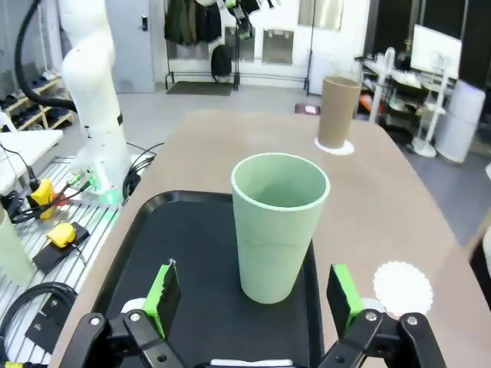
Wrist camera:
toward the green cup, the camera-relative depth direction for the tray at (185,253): closer
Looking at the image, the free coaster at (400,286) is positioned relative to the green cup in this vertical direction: down.
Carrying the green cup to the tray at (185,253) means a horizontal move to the left in the frame.
